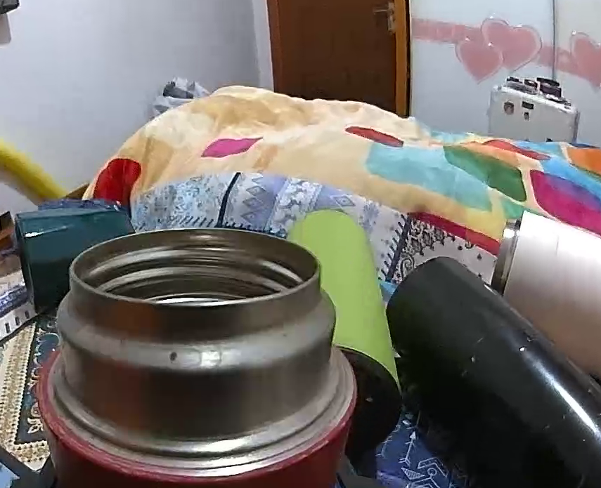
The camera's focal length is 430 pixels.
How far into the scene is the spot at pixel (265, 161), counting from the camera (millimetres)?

~586 millimetres

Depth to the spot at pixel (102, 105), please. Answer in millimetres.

~1518 millimetres

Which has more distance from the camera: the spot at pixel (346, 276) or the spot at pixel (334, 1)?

The spot at pixel (334, 1)

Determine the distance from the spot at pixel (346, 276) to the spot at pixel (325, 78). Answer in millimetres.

~2682 millimetres

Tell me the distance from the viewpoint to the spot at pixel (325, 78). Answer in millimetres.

~2662 millimetres

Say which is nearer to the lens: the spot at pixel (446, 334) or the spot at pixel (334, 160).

The spot at pixel (446, 334)

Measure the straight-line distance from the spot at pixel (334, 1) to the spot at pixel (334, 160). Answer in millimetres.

~2316 millimetres

